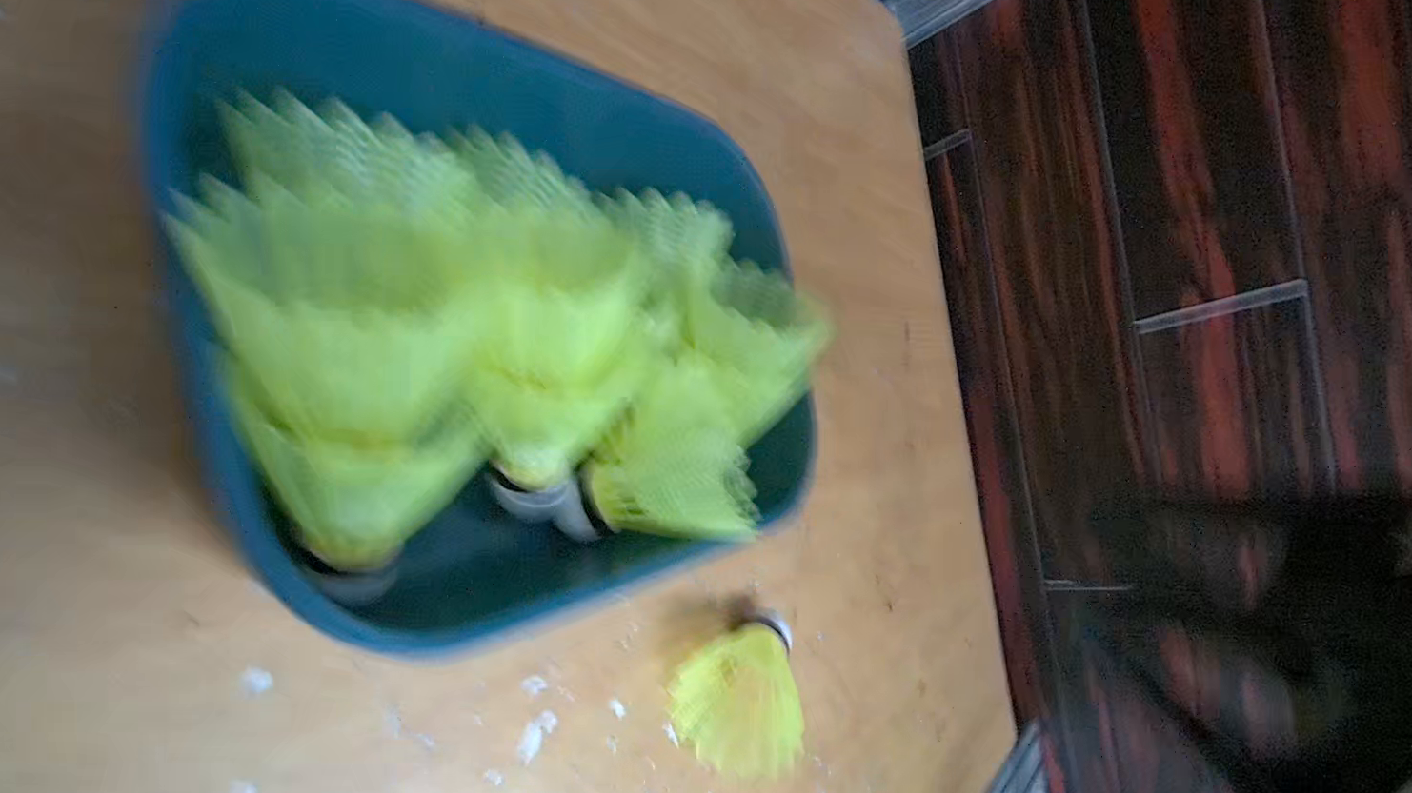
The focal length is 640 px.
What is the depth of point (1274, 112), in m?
0.531
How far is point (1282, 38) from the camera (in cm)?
52.3
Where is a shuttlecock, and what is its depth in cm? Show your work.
Pixel: (736, 712)
Edge pixels: (669, 710), (796, 690)
Apparent size = √((796 − 669)² + (710 − 690)²) = 129 px
True size ≈ 6.2 cm
Depth = focal length × true size / apparent size = 640 × 6.2 / 129 = 30.8 cm
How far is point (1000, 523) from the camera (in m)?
0.701
